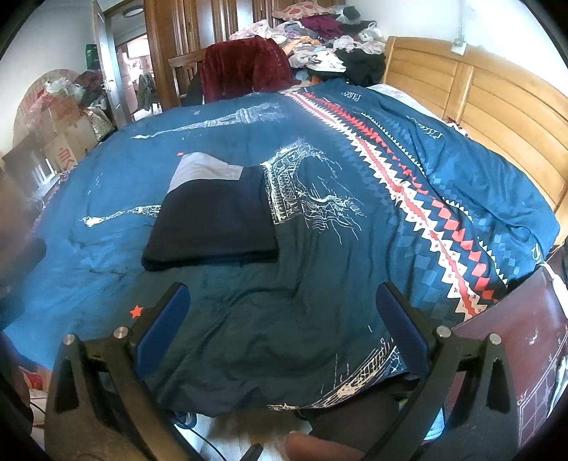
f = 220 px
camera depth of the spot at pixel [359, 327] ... 29.1cm
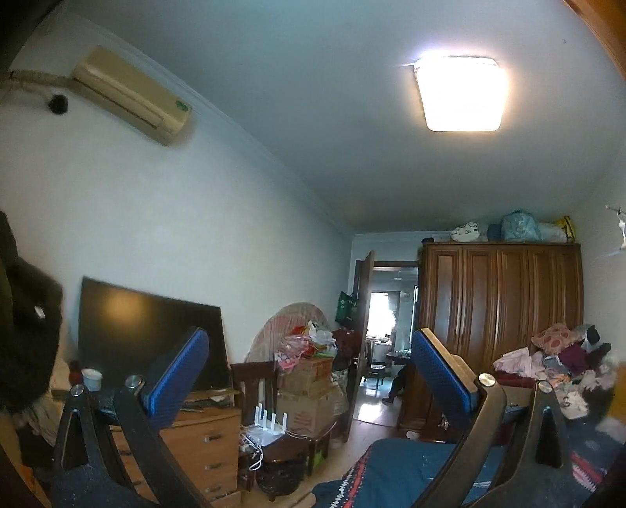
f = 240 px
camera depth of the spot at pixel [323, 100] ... 130.8cm
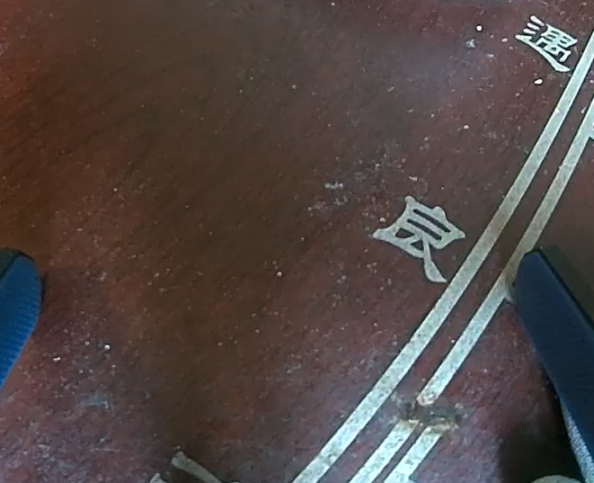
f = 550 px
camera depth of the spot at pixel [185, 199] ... 12.4cm
